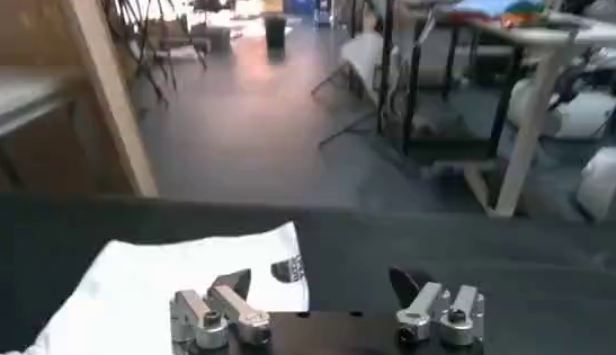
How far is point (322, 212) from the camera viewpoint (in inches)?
14.92

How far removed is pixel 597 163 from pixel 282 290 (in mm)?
1873

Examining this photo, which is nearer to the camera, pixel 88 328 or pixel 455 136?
pixel 88 328

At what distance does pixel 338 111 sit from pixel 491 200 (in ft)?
4.88

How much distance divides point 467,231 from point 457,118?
2.64m

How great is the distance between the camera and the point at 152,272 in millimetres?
312

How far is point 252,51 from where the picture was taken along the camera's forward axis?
4.89 metres

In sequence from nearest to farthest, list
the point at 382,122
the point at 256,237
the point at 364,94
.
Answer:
the point at 256,237 < the point at 382,122 < the point at 364,94

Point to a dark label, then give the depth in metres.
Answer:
(288, 272), 0.309 metres

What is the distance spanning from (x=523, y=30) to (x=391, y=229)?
1.19 meters

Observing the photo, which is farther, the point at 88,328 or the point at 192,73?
the point at 192,73

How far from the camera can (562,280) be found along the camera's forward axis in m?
0.29

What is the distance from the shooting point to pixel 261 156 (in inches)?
90.13

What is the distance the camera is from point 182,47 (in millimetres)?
4904

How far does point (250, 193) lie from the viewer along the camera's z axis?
6.351 feet

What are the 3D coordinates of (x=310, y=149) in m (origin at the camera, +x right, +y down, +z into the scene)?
(0.013, -0.177, 2.339)

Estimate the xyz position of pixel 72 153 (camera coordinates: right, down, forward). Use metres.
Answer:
(-0.663, -0.066, 1.019)

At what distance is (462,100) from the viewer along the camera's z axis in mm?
3084

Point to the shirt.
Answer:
(157, 295)
